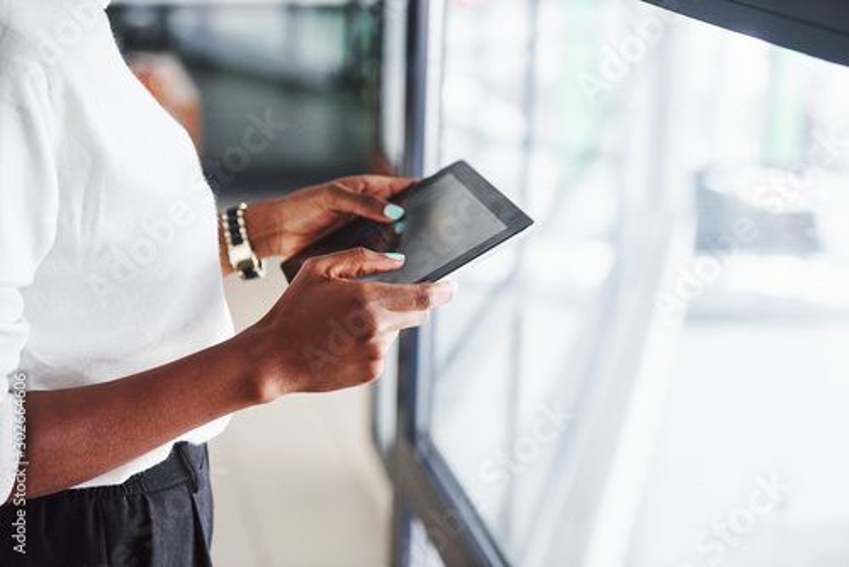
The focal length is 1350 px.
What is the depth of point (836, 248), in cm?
94.2
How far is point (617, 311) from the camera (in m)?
1.456
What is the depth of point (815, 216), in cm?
96.5
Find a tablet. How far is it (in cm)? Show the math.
Pixel: (430, 228)
Endpoints: (282, 267), (518, 207)
Size in the image = √((518 - 282)² + (267 - 207)²) = 244 px
Actual size ≈ 18.5 cm
Depth = focal length · actual size / size in the image = 1350 · 18.5 / 244 = 102.4 cm
